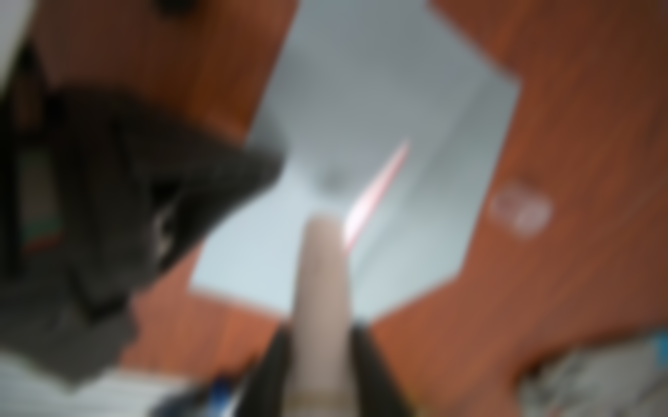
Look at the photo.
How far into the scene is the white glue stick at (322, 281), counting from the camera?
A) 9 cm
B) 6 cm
A
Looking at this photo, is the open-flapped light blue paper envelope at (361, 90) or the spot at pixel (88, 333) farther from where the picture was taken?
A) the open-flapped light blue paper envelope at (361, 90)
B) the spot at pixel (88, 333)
A
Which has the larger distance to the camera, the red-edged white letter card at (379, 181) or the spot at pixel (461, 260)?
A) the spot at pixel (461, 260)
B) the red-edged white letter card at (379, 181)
A
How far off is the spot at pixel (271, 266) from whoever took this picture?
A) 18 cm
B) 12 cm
A
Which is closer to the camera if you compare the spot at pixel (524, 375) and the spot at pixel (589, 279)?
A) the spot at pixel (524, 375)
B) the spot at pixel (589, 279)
B
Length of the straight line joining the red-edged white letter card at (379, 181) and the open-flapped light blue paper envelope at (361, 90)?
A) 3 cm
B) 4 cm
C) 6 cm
C
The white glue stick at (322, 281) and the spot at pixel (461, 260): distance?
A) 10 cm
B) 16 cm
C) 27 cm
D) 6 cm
B
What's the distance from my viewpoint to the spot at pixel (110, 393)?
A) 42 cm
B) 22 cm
B
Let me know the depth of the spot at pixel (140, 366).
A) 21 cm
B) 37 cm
A
